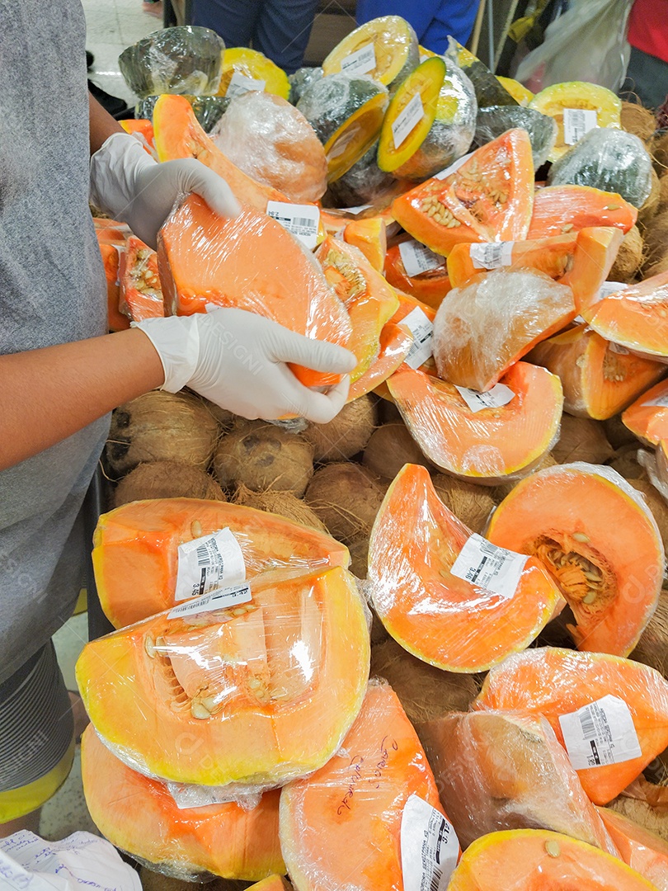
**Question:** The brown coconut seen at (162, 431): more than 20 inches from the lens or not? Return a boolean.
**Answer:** True

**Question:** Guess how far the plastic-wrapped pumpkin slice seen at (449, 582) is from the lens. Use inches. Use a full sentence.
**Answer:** From the lens, the plastic-wrapped pumpkin slice seen at (449, 582) is about 28.9 inches away.

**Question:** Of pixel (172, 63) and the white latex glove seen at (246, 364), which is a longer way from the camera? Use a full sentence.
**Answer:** Of pixel (172, 63) and the white latex glove seen at (246, 364), the one farther from the camera is pixel (172, 63).

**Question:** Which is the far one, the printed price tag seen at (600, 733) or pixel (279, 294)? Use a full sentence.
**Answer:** Of the two, the printed price tag seen at (600, 733) and pixel (279, 294), the farther is pixel (279, 294).

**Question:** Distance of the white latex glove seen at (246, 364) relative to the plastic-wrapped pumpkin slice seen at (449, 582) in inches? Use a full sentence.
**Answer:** Taking depth into account, the plastic-wrapped pumpkin slice seen at (449, 582) and the white latex glove seen at (246, 364) are 10.6 inches apart.

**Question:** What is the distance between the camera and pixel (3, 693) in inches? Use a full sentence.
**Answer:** Seen from the camera, pixel (3, 693) lies at a depth of 29.4 inches.

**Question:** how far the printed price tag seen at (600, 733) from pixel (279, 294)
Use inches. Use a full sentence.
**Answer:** The vector from the printed price tag seen at (600, 733) to pixel (279, 294) has a length of 18.0 inches.

